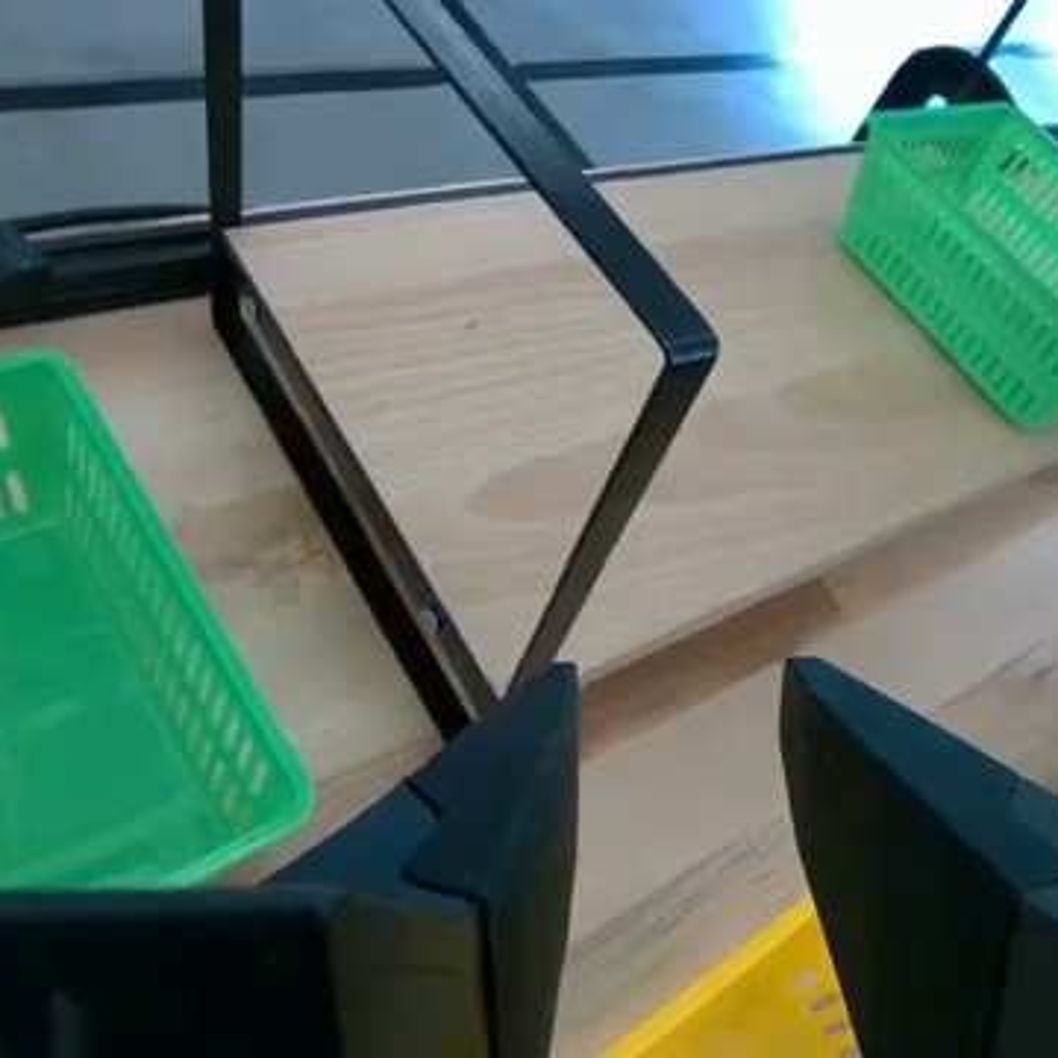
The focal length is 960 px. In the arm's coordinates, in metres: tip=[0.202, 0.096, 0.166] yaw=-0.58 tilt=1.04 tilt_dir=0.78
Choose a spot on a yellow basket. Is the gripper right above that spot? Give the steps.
Yellow basket: pixel (762, 1009)
Going straight down, the gripper lands at: (391, 1017)
Gap right in the picture ≈ 0.105 m
Gap up in the picture ≈ 0.008 m
Picture right, in the arm's axes = (cos(yaw), sin(yaw)) = (cos(-0.58), sin(-0.58)) = (0.836, -0.548)
Picture up, in the arm's axes = (-sin(yaw), cos(yaw)) = (0.548, 0.836)
Move = gap right × picture right + gap up × picture up = 0.105 × (0.836, -0.548) + 0.008 × (0.548, 0.836) = (0.092, -0.051) m
Target = tip + move = (0.202, 0.096) + (0.092, -0.051) = (0.294, 0.045) m
Distance to move = √(0.092² + (-0.051)²) = 0.105 m
Lined up (within 0.02 m)? 0.105 ≥ 0.02, so no
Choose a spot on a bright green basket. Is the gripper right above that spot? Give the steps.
Bright green basket: pixel (1047, 292)
Going straight down, the gripper lands at: (391, 1017)
Gap right in the picture ≈ 0.202 m
Gap up in the picture ≈ 0.250 m
Picture right, in the arm's axes = (cos(yaw), sin(yaw)) = (cos(-0.58), sin(-0.58)) = (0.836, -0.548)
Picture up, in the arm's axes = (-sin(yaw), cos(yaw)) = (0.548, 0.836)
Move = gap right × picture right + gap up × picture up = 0.202 × (0.836, -0.548) + 0.250 × (0.548, 0.836) = (0.306, 0.098) m
Target = tip + move = (0.202, 0.096) + (0.306, 0.098) = (0.508, 0.194) m
Distance to move = √(0.306² + 0.098²) = 0.321 m
Lined up (within 0.02 m)? 0.321 ≥ 0.02, so no
